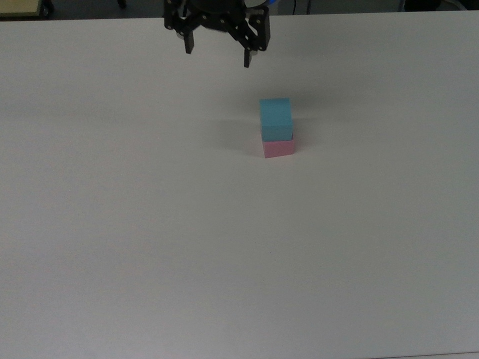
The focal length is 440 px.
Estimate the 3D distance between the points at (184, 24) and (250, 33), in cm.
9.4
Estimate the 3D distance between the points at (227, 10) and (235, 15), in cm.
2.9
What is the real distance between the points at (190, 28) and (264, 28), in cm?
10.7
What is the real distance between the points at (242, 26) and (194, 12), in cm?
6.9
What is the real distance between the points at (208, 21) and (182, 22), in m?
0.052
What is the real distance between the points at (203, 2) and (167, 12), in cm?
8.6
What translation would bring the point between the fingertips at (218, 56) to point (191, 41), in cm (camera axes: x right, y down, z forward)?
-4.0, -2.0, -1.1
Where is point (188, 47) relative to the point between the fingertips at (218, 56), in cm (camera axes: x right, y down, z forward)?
-4.3, -0.9, -1.5
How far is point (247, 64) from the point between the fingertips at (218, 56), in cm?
5.0
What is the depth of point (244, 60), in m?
0.671
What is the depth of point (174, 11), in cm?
62.0
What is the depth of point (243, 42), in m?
0.637
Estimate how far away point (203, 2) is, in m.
0.561
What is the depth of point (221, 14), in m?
0.604
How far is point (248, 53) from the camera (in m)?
0.661
